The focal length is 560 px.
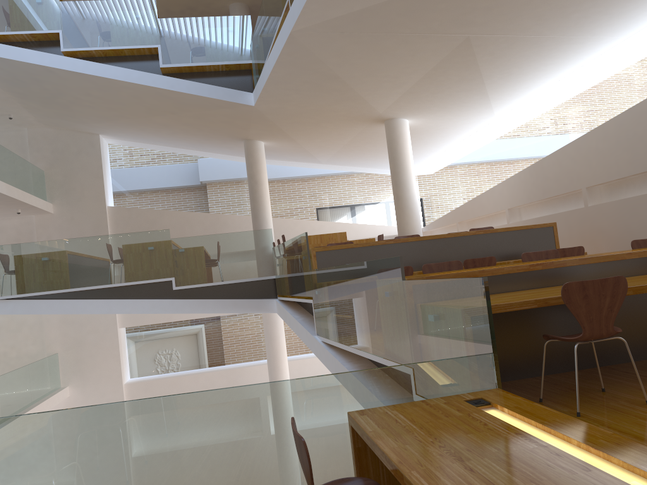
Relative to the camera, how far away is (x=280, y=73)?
7.53 meters

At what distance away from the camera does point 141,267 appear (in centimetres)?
874

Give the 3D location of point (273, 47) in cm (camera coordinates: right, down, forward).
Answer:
(-63, -247, 710)

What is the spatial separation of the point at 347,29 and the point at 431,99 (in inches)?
120

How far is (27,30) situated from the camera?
344 inches

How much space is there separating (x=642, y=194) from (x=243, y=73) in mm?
6325

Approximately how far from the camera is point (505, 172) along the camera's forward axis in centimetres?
1004

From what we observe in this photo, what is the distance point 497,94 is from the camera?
8507 millimetres

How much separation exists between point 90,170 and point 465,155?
841 cm

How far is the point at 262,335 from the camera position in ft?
44.6

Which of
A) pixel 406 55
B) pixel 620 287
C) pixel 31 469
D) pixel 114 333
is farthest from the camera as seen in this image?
pixel 114 333

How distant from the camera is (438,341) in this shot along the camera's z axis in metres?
3.37

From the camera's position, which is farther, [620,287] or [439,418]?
[620,287]

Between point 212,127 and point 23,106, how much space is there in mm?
3916

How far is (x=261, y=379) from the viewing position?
13288 mm

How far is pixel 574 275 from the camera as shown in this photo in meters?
4.06

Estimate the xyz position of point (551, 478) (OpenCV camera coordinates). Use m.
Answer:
(0.65, 0.67, 1.59)

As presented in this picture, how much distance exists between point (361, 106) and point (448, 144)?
321 centimetres

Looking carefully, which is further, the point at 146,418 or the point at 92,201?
the point at 92,201

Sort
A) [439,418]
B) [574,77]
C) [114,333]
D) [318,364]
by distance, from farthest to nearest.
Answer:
[318,364] > [114,333] > [574,77] > [439,418]

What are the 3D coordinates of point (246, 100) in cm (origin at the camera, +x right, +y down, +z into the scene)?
(-127, -235, 922)

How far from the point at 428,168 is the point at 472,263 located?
7.86 metres

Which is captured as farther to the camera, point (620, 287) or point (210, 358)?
point (210, 358)
